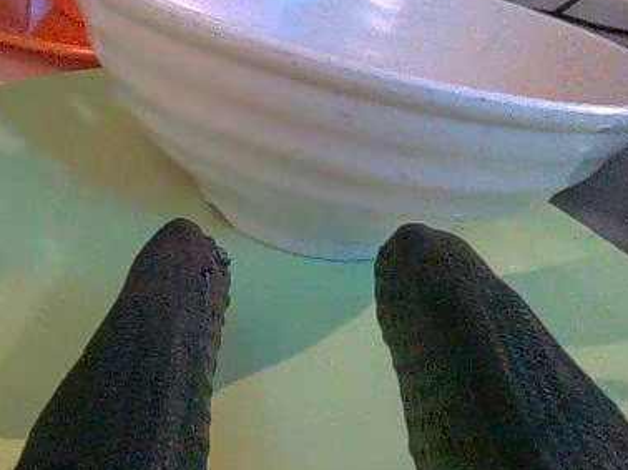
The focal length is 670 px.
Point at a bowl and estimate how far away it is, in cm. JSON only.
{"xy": [369, 80], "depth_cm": 11.6}
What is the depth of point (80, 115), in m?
0.23
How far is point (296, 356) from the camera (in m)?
0.16
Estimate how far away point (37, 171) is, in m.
0.19
